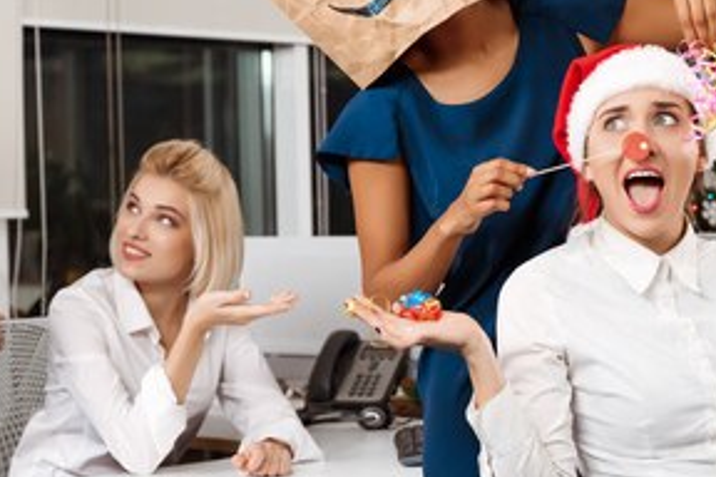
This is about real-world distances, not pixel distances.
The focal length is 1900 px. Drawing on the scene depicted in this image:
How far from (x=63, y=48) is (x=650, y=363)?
2434 mm

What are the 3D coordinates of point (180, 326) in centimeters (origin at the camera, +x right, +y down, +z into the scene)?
(-32, 16, 347)

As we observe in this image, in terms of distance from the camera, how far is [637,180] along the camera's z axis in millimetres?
2584

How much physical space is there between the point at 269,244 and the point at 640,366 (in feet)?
5.95

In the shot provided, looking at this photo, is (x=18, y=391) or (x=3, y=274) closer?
(x=18, y=391)

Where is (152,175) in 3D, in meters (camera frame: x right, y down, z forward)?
(-0.36, -0.11, 3.38)

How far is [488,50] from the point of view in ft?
8.75

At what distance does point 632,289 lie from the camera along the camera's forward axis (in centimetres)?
257

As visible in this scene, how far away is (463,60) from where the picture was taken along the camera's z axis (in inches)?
105

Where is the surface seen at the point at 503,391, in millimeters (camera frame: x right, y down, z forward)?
(182, 191, 2374)

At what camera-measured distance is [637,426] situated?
250 centimetres

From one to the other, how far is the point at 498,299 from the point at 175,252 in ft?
2.83

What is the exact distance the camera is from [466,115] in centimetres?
263

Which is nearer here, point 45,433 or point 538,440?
point 538,440

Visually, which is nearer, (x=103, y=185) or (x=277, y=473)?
(x=277, y=473)

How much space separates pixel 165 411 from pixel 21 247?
1.39 metres

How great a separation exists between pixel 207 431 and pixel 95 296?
2.16ft

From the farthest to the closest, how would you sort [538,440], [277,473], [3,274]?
1. [3,274]
2. [277,473]
3. [538,440]

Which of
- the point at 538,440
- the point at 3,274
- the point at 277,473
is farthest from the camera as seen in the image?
the point at 3,274

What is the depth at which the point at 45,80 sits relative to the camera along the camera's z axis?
455cm

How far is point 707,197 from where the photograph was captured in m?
5.69

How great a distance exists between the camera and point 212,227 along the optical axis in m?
3.38

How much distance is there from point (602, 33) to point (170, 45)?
2.33 m
